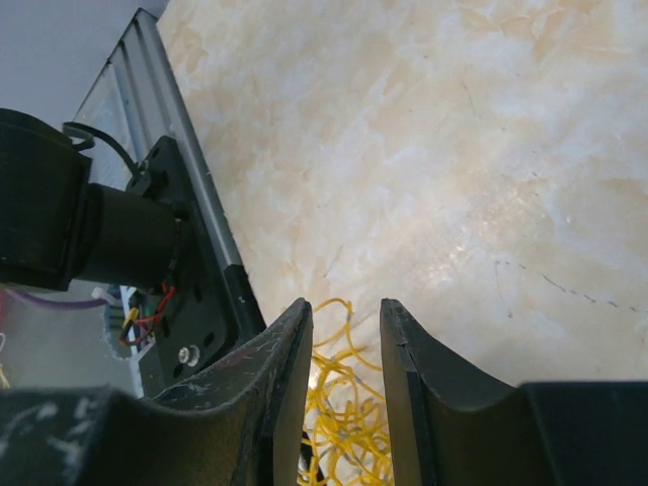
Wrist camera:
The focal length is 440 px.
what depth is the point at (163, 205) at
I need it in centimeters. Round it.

~32cm

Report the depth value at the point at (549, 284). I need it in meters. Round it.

~0.16m

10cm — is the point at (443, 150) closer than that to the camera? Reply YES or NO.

NO

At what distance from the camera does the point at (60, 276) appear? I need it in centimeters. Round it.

~25cm

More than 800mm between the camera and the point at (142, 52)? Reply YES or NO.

NO

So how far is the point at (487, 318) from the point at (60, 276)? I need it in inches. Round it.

~9in

